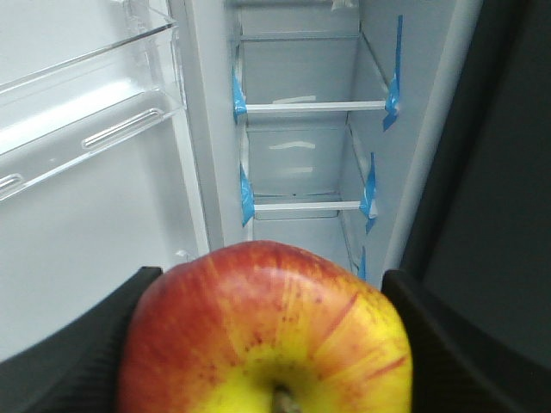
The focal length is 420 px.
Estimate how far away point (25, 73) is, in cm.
35.4
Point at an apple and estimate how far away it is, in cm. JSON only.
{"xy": [267, 344], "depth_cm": 8.6}
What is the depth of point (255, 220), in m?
1.336
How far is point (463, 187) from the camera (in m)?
0.652
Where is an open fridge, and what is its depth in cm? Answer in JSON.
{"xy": [297, 163], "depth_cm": 128.8}
